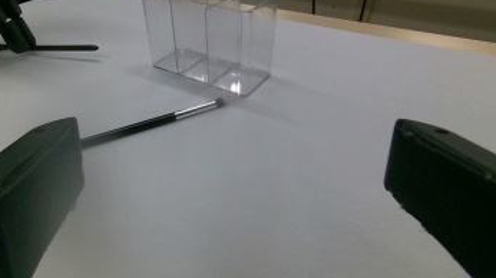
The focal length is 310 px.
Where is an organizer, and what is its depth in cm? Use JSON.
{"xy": [210, 27], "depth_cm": 28.1}
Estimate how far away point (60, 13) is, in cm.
53.6
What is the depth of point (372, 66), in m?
0.34
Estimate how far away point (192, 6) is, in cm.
28.0
